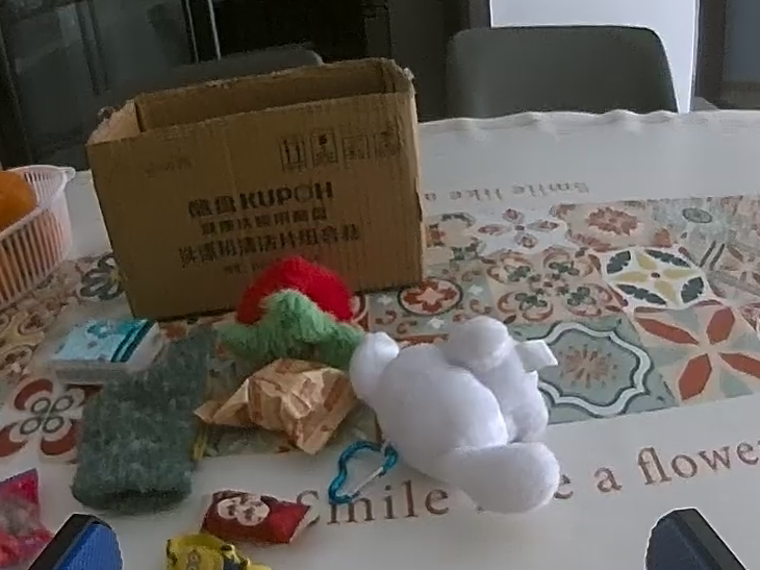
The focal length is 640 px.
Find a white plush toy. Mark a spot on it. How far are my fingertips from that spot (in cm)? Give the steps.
Where the fingertips would meet: at (386, 509), depth ≈ 12.9 cm
White plush toy: at (461, 406), depth ≈ 31.2 cm
Ahead = object depth - fingertip depth = 31.2 - 12.9 = 18.3 cm
Right of the fingertips ≈ 3.8 cm
Down from the fingertips ≈ 0.0 cm
Distance = √(ahead² + right² + down²) = √(18.3² + 3.8² + 0.0²) = 18.7 cm
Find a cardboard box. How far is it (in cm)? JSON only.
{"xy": [218, 180], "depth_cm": 42.5}
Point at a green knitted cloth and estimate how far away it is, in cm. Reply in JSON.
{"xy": [137, 463], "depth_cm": 32.8}
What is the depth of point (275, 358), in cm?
39.4
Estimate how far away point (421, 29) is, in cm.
171.2
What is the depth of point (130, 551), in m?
0.309
